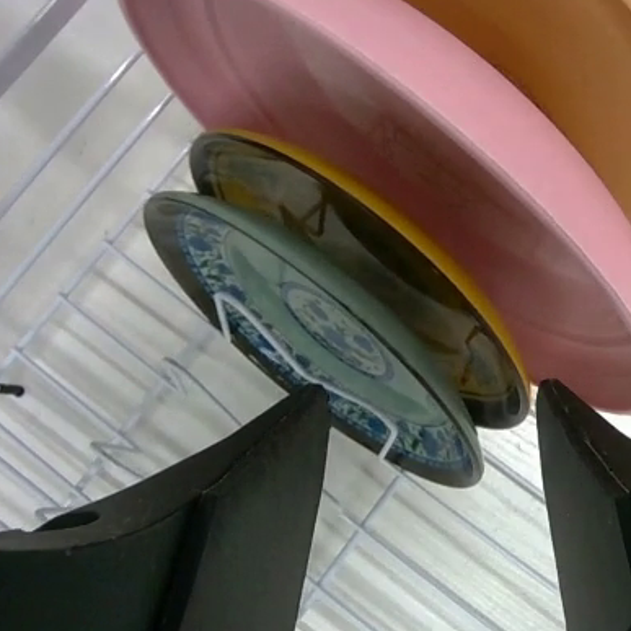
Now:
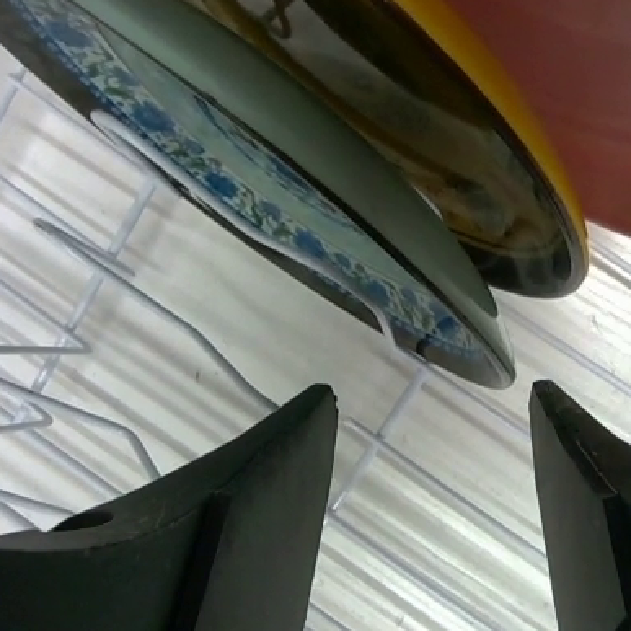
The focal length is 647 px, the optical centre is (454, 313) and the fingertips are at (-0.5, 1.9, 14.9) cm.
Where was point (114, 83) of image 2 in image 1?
[214, 272]
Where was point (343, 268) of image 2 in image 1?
[350, 401]
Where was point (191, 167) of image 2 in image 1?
[248, 328]
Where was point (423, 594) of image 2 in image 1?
out of view
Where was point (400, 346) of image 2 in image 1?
[385, 456]
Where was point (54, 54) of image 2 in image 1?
[182, 253]
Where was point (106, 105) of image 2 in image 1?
[203, 283]
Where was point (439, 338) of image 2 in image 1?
[417, 453]
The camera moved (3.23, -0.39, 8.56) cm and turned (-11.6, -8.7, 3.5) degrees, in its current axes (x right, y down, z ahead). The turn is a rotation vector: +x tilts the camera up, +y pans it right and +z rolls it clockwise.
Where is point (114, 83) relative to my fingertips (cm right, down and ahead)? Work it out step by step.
In image 1: (214, 272)
Lens distortion: small
Corrected for the turn = (214, 272) rotated by (11.6, 8.7, -3.5) degrees = (309, 153)
Disparity in x = 309 − 114 = 195 px
Pixels from centre = 309 − 454 = -145 px
Depth = (focal length × move right − pixels from centre × move ahead) / disparity = (647 × 3.23 − (-145) × 8.56) / 195 = (2089.81 − (-1241.2)) / 195 = 3331.01 / 195 = 17.1 cm
Right of the camera = (x − centre x) × depth / focal length = (114 − 454) × 17.1 / 647 = -9.0 cm
Down from the camera = (y − centre y) × depth / focal length = (83 − 313) × 17.1 / 647 = -6.1 cm
From the fingertips = (right, down, depth) − fingertips = (-9.0, -6.1, 17.1) − (-0.5, 1.9, 14.9) = (-8.5, -8.0, 2.2) cm
Would closing now pinch that exact spot? no
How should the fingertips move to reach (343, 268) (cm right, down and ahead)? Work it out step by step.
In image 1: (350, 401)
Lens distortion: small
Corrected for the turn = (350, 401) rotated by (11.6, 8.7, -3.5) degrees = (451, 272)
Disparity in x = 451 − 343 = 108 px
Pixels from centre = 451 − 454 = -3 px
Depth = (focal length × move right − pixels from centre × move ahead) / disparity = (647 × 3.23 − (-3) × 8.56) / 108 = (2089.81 − (-25.68)) / 108 = 2115.49 / 108 = 19.6 cm
Right of the camera = (x − centre x) × depth / focal length = (343 − 454) × 19.6 / 647 = -3.4 cm
Down from the camera = (y − centre y) × depth / focal length = (268 − 313) × 19.6 / 647 = -1.4 cm
From the fingertips = (right, down, depth) − fingertips = (-3.4, -1.4, 19.6) − (-0.5, 1.9, 14.9) = (-2.9, -3.3, 4.7) cm
Would closing now pinch that exact spot? no
